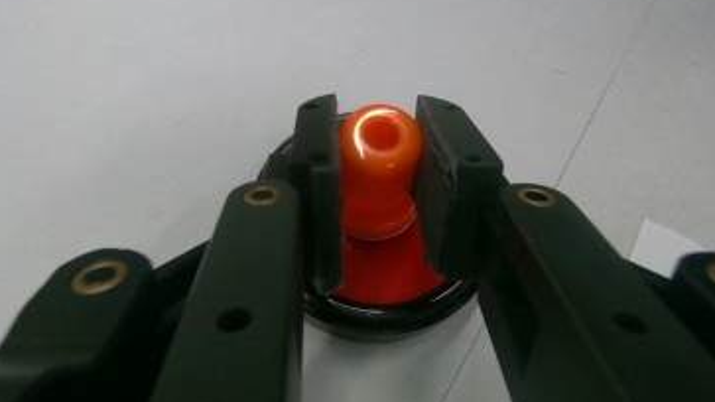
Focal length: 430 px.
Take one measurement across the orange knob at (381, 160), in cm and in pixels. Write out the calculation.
Actual span ≈ 3.2 cm
Endpoints: (381, 105), (381, 237)
Span in pixels = 237 - 105 = 132 px
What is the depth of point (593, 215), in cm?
13.4
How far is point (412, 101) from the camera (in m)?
0.16
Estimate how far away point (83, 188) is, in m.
0.13
